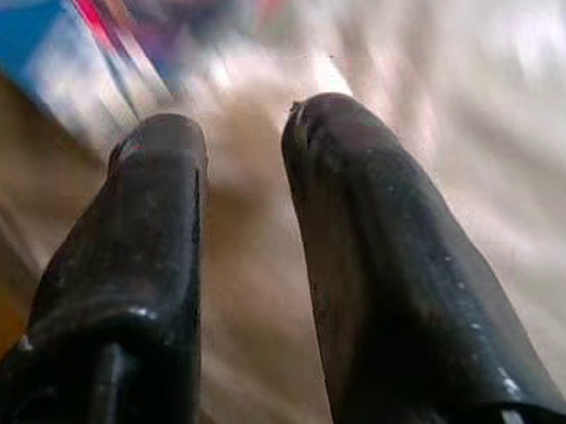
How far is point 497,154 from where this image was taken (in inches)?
7.14

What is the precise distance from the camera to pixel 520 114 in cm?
18.9

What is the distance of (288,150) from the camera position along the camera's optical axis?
12.3cm

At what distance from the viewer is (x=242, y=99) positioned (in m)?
0.163

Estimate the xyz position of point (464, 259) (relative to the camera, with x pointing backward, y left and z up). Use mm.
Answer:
(-69, -21, -6)

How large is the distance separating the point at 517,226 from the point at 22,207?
0.154 m

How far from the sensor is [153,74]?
6.21 inches

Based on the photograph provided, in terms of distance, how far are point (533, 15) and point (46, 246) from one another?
0.183 m

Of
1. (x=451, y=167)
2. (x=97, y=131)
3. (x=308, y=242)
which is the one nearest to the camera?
(x=308, y=242)

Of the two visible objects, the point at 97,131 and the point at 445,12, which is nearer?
the point at 97,131

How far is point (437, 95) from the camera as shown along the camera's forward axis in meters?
0.186

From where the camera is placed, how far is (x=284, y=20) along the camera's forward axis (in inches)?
7.10

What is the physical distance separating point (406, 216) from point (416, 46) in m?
0.139

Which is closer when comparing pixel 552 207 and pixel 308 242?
pixel 308 242

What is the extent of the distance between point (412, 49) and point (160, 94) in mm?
86

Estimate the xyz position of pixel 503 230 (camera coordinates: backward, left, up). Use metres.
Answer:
(-0.172, -0.064, -0.005)

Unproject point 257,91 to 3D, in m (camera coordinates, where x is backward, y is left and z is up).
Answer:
(-0.165, 0.008, 0.035)

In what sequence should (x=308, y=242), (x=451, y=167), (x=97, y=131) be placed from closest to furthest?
(x=308, y=242), (x=97, y=131), (x=451, y=167)

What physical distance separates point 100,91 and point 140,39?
0.065 feet

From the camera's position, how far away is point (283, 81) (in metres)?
0.169

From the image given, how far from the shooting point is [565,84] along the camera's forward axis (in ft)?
0.645

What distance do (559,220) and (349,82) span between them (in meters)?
0.075

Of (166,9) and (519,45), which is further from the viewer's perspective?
(519,45)
